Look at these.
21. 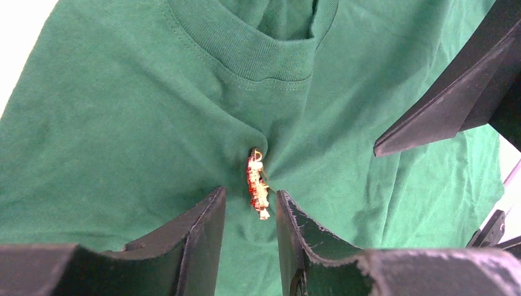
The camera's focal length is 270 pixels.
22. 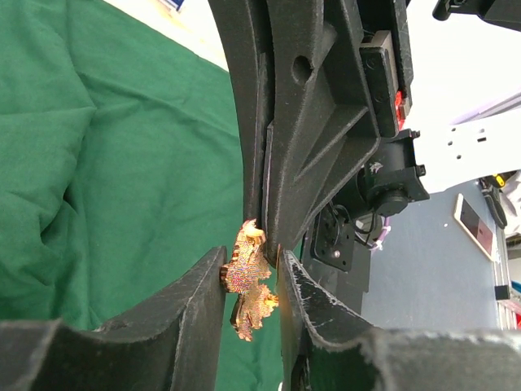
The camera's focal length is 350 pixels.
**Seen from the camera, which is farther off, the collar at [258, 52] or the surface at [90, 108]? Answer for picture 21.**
The collar at [258, 52].

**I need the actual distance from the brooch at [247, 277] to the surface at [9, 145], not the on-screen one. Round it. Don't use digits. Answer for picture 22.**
Eight inches.

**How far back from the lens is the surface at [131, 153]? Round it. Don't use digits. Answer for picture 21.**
Six inches.

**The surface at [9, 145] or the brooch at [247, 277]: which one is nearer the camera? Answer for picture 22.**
The brooch at [247, 277].

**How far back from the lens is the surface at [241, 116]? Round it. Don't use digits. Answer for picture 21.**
Seven inches.

